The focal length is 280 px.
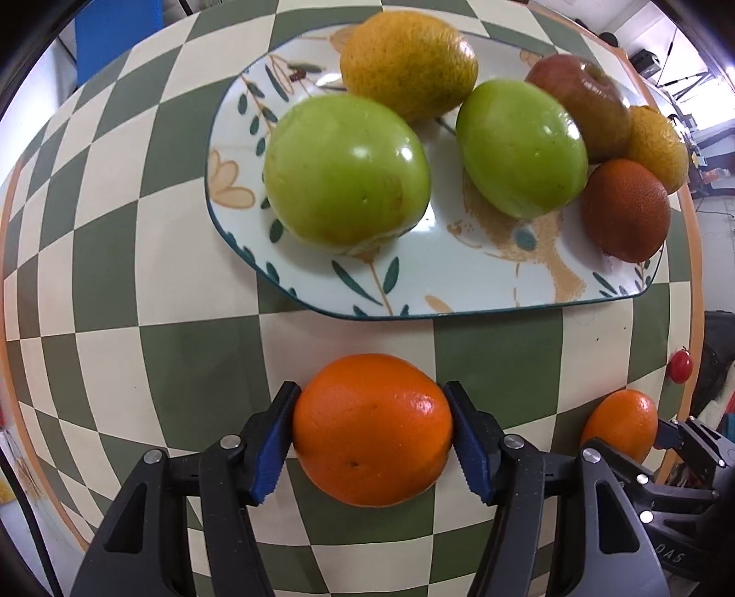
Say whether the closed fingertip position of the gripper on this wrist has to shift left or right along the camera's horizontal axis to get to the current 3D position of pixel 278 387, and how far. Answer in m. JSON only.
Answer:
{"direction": "left", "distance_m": 0.037}

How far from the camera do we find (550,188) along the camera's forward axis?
0.252 feet

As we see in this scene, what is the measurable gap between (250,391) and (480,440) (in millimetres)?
91

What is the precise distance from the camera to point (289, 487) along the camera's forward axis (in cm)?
11.2

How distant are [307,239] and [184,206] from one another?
0.232 feet

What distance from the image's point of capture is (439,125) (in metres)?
0.104

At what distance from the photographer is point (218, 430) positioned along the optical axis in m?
0.108

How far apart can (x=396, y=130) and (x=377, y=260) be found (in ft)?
0.163

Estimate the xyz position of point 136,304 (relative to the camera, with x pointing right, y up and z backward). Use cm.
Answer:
(-11.3, 0.4, -10.2)

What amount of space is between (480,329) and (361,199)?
7.4cm

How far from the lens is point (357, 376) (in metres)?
0.090

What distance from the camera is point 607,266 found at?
0.114m

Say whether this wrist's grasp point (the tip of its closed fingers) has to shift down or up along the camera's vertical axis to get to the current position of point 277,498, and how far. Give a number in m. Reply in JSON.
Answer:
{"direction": "down", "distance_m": 0.057}

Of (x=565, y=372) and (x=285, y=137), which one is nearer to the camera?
(x=285, y=137)

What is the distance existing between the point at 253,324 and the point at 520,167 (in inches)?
4.53

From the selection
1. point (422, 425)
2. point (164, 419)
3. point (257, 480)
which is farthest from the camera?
point (164, 419)

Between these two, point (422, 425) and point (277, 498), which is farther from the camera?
point (277, 498)

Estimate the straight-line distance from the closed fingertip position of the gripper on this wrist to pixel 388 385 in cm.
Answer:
4.4

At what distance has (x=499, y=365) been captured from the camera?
115 mm

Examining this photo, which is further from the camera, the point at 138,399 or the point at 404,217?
the point at 138,399

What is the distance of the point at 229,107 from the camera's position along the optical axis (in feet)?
0.274

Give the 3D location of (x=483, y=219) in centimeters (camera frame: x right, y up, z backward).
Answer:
(4.8, 4.0, -10.9)

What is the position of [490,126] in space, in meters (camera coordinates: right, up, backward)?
(0.041, 0.063, -0.074)

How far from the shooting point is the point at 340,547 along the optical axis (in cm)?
11.6

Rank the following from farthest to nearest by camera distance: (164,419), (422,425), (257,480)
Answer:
(164,419), (422,425), (257,480)

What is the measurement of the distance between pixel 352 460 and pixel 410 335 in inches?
2.09

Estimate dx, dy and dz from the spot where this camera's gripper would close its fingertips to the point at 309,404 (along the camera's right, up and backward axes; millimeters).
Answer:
(-20, 4, 41)
